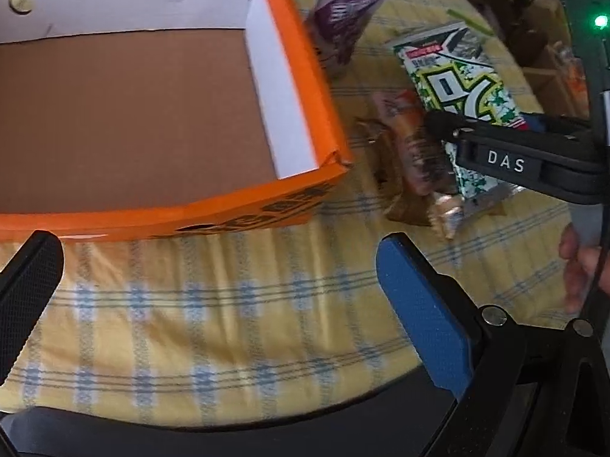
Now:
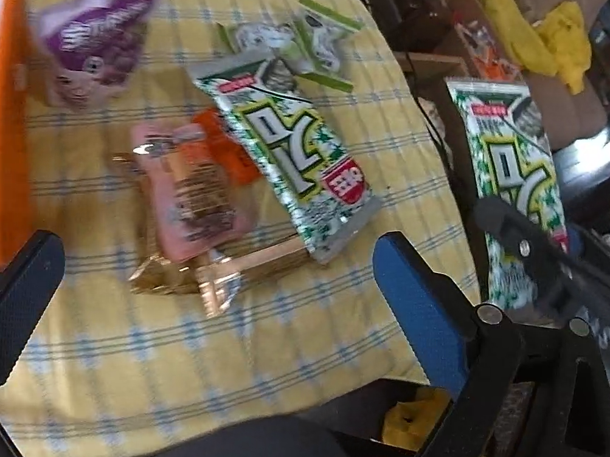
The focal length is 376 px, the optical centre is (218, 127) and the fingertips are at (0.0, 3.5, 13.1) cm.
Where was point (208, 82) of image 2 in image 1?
[399, 49]
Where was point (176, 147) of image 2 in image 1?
[401, 111]
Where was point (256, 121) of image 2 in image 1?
[435, 82]
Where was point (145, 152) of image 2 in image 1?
[385, 112]
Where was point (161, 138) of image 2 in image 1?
[391, 104]
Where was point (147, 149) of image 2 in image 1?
[386, 110]
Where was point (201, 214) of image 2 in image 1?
[426, 161]
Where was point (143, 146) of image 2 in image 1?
[383, 107]
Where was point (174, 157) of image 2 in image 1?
[402, 118]
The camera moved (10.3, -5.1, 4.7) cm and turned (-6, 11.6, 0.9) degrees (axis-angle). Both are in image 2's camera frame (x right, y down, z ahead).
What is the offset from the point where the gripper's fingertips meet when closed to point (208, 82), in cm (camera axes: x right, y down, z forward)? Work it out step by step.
Match in image 1: (399, 49)
Lens distortion: too large to triangulate
Depth ≈ 23.7 cm
Right of the camera = (x - centre x) · depth / focal length = (208 - 218) · 23.7 / 376 = -0.6 cm
Down from the camera = (y - centre y) · depth / focal length = (82 - 127) · 23.7 / 376 = -2.8 cm
From the fingertips = (right, down, depth) - fingertips = (-0.6, -2.8, 23.7) - (0.0, 3.5, 13.1) = (-0.6, -6.3, 10.6) cm
Between the fingers? no
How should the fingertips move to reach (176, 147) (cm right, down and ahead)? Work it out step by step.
Match in image 1: (401, 111)
Lens distortion: too large to triangulate
Depth ≈ 21.7 cm
Right of the camera = (x - centre x) · depth / focal length = (176 - 218) · 21.7 / 376 = -2.4 cm
Down from the camera = (y - centre y) · depth / focal length = (147 - 127) · 21.7 / 376 = 1.2 cm
From the fingertips = (right, down, depth) - fingertips = (-2.4, 1.2, 21.7) - (0.0, 3.5, 13.1) = (-2.4, -2.3, 8.6) cm
Between the fingers? no
